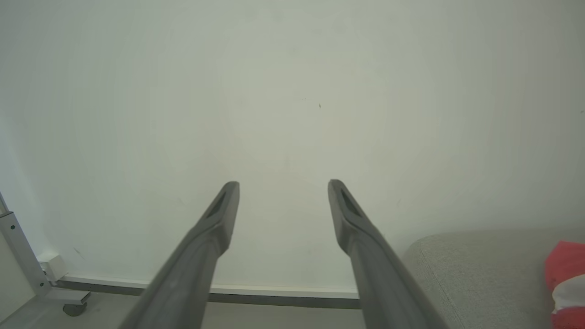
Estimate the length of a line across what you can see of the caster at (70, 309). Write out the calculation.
Physical size ≈ 6.5 cm
Endpoints: (63, 310), (85, 309)
Size in pixels = sqrt((85 - 63)^2 + (310 - 309)^2) = 22 px
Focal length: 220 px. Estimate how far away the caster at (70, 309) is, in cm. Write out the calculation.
Depth = focal length * physical size / size in pixels = 220 * 6.5 / 22 = 65.0 cm
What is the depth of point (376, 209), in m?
0.532
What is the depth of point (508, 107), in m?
0.423
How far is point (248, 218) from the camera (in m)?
0.591
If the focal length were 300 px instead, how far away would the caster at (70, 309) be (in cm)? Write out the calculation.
Depth = focal length * physical size / size in pixels = 300 * 6.5 / 22 = 88.6 cm
